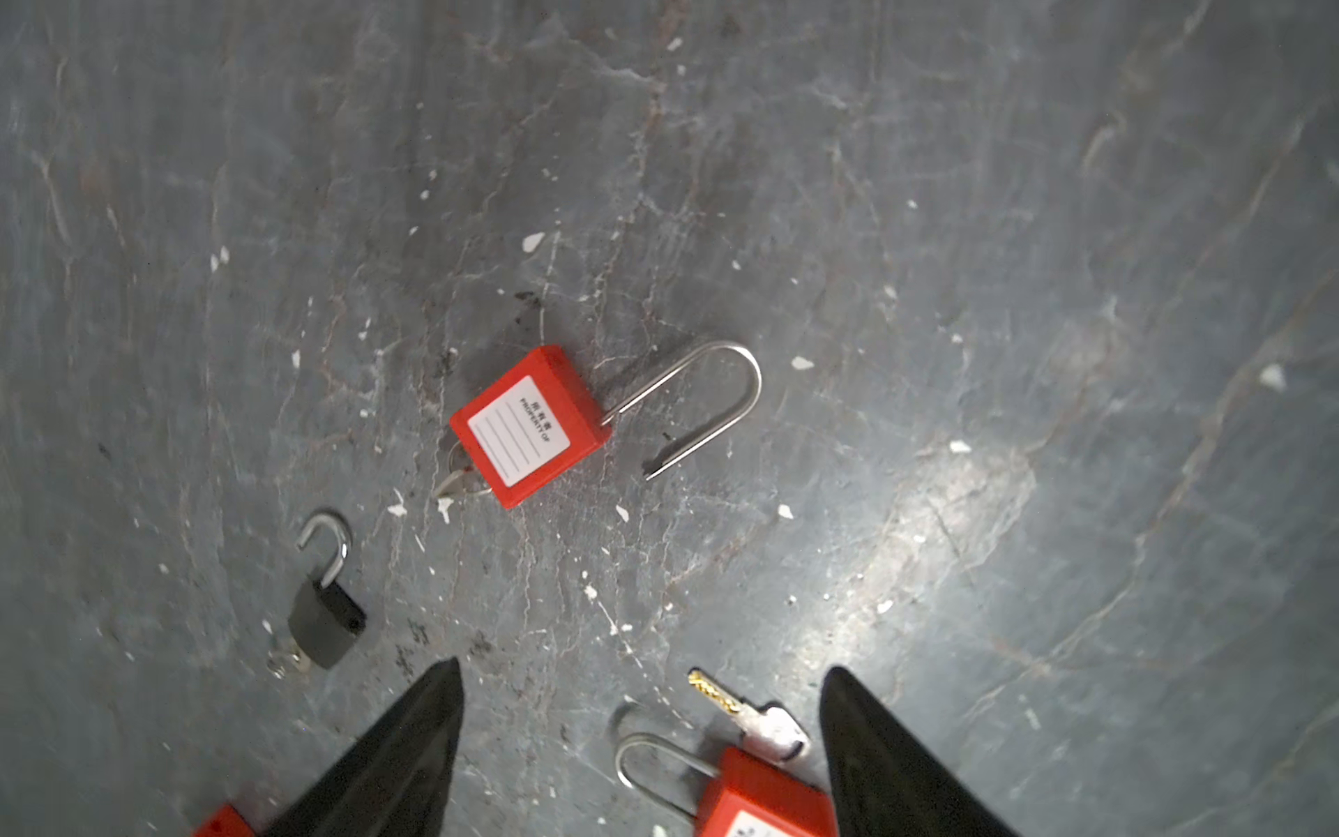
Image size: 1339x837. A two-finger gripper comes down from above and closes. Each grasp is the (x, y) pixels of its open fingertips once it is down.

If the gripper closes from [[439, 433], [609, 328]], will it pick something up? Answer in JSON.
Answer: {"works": true}

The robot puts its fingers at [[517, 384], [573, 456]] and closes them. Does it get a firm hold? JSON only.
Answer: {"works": false, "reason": "too_narrow"}

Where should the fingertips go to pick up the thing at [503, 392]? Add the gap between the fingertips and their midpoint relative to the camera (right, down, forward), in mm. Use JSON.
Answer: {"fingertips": [[527, 325], [619, 469]], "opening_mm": 61, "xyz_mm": [-25, -7, 176]}

